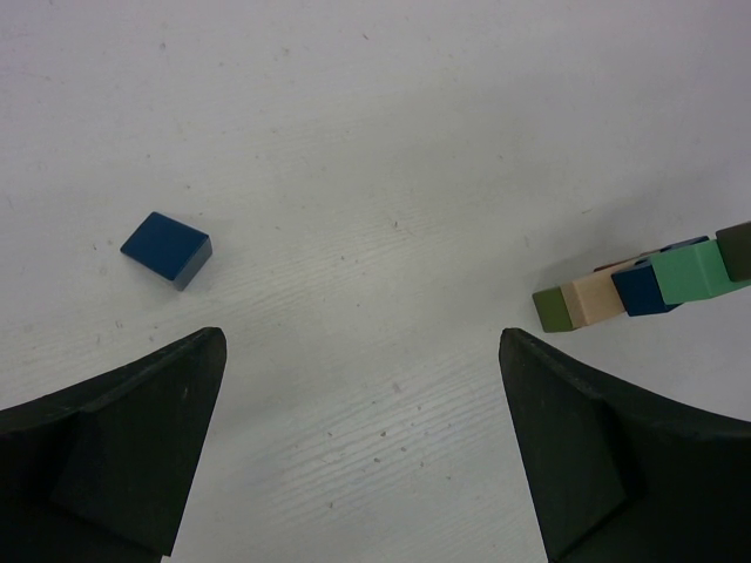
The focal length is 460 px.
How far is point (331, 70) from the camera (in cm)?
31.2
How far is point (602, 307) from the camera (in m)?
0.300
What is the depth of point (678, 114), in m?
0.417
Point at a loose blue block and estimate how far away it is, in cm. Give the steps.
Position in the image: (168, 249)
Edges: (153, 270), (184, 224)
Apparent size = sqrt((184 - 153)^2 + (270 - 224)^2) = 55 px
Actual size: about 3.0 cm
Depth = focal length * actual size / apparent size = 460 * 3.0 / 55 = 25.1 cm
